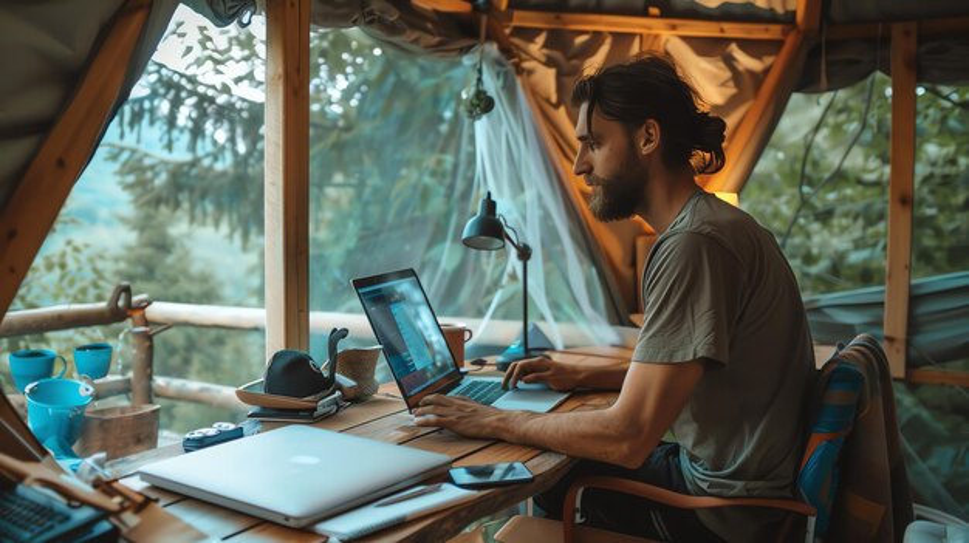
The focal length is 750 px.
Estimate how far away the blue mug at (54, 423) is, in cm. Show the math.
Edges: (58, 377), (58, 458)
Real size across the line of sight ≈ 19.8 cm
Size in the image = 458 - 377 = 81 px
Depth = focal length × real size / size in the image = 750 × 19.8 / 81 = 183.3 cm
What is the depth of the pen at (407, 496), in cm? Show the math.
Edges: (373, 505), (442, 484)
Real size across the line of sight ≈ 12.0 cm
Size in the image = √((442 - 373)² + (505 - 484)²) = 72 px
Depth = focal length × real size / size in the image = 750 × 12.0 / 72 = 125.0 cm
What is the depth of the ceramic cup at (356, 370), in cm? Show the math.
Edges: (358, 347), (358, 401)
Real size across the line of sight ≈ 14.4 cm
Size in the image = 401 - 347 = 54 px
Depth = focal length × real size / size in the image = 750 × 14.4 / 54 = 200.0 cm
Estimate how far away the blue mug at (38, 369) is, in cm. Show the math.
Edges: (8, 368), (66, 368)
Real size across the line of sight ≈ 16.1 cm
Size in the image = 66 - 8 = 58 px
Depth = focal length × real size / size in the image = 750 × 16.1 / 58 = 208.2 cm
